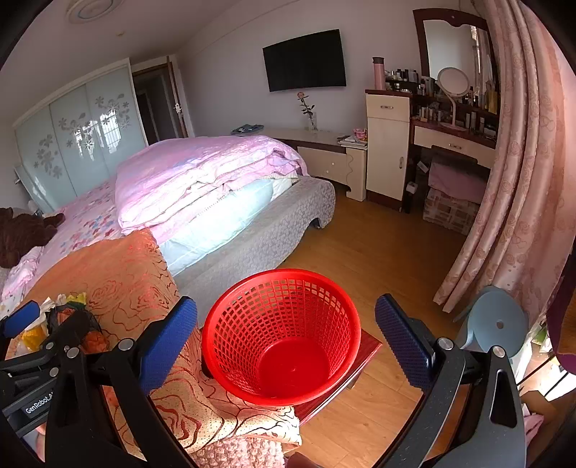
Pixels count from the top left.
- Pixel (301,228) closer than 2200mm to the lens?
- yes
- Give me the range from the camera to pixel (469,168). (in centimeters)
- 98.6cm
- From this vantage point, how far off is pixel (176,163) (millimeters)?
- 881mm
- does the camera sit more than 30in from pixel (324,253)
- yes
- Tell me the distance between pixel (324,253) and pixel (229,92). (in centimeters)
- 261.0cm
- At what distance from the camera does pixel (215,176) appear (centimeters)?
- 83.0cm
